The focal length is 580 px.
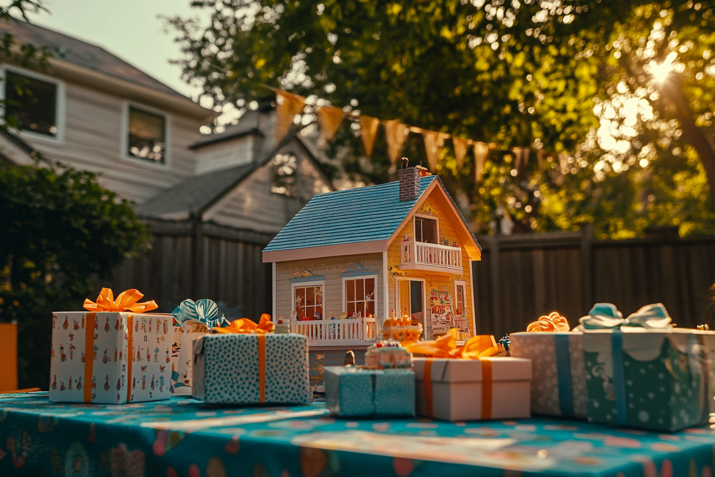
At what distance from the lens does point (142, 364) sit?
2.13 m

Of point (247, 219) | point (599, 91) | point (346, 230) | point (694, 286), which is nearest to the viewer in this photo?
point (346, 230)

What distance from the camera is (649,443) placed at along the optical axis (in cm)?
121

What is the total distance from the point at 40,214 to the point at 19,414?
231 inches

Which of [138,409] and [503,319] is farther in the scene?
[503,319]

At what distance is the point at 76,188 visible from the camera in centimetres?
734

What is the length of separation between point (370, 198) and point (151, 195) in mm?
13516

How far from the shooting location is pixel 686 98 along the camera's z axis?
1044 centimetres

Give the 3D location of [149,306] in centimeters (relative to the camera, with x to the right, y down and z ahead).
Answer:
(-80, 26, 223)

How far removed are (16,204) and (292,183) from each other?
10.3 meters

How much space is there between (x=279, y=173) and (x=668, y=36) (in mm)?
9950

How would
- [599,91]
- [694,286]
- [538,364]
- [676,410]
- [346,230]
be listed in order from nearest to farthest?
[676,410] < [538,364] < [346,230] < [694,286] < [599,91]

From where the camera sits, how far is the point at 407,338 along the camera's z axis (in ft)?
6.62

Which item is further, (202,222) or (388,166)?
(388,166)

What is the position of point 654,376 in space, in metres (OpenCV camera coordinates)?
(0.73, 0.34, 1.44)

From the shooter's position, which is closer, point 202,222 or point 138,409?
point 138,409

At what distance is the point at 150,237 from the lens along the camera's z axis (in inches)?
368

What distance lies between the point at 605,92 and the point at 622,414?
12.1 m

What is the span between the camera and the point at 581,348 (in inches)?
64.3

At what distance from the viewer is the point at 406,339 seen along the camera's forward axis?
6.61 feet

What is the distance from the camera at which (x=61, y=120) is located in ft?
43.7

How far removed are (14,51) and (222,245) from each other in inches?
247

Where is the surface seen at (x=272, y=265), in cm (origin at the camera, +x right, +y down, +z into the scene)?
(-42, 13, 287)
